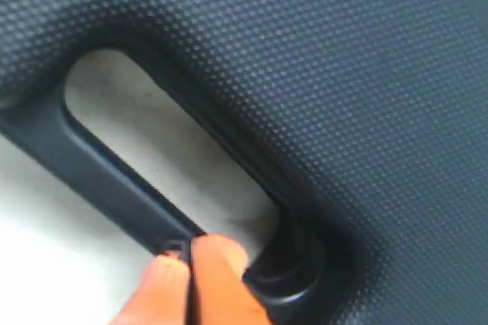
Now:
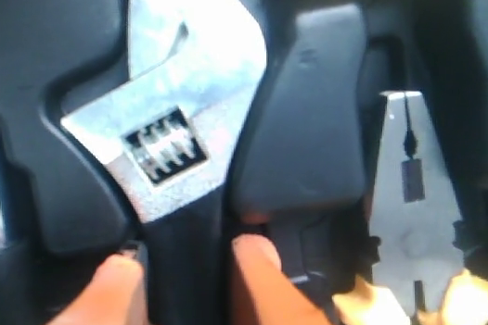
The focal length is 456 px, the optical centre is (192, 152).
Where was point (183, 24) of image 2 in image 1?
out of view
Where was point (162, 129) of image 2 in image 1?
out of view
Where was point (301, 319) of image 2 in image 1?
on the gripper
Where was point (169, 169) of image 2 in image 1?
out of view
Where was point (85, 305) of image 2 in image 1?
on the gripper
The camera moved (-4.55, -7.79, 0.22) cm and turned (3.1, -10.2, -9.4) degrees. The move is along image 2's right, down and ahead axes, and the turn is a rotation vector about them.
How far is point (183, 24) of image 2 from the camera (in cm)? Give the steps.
Match in image 1: out of view, so can't triangulate
Estimated depth ≈ 9.8 cm
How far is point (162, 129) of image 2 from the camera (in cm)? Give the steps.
Match in image 1: out of view, so can't triangulate
Estimated depth ≈ 10.3 cm
